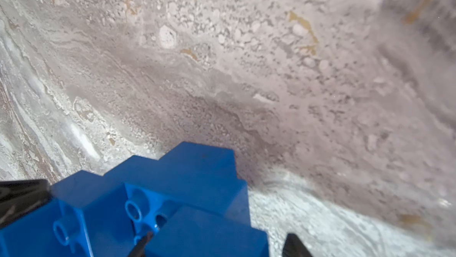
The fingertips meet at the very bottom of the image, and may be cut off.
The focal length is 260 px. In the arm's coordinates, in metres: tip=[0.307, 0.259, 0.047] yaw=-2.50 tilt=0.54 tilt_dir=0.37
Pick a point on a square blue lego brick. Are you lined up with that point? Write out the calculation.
Square blue lego brick: at (208, 244)
Where the gripper would land: (254, 192)
Gap right in the picture ≈ 0.005 m (as if seen from straight overhead; perspective puts the point's pixel left of the landing spot)
Gap up in the picture ≈ 0.017 m (as if seen from straight overhead; perspective puts the point's pixel below the landing spot)
Picture right, in the arm's axes = (cos(yaw), sin(yaw)) = (cos(-2.50), sin(-2.50)) = (-0.801, -0.598)
Picture up, in the arm's axes = (-sin(yaw), cos(yaw)) = (0.598, -0.801)
Move = gap right * picture right + gap up * picture up = 0.005 * (-0.801, -0.598) + 0.017 * (0.598, -0.801) = (0.006, -0.017) m
New position = tip + move = (0.307, 0.259) + (0.006, -0.017) = (0.313, 0.242) m
Distance to move = sqrt(0.006^2 + (-0.017)^2) = 0.018 m
Lined up (within 0.02 m)? 0.018 < 0.02, so yes
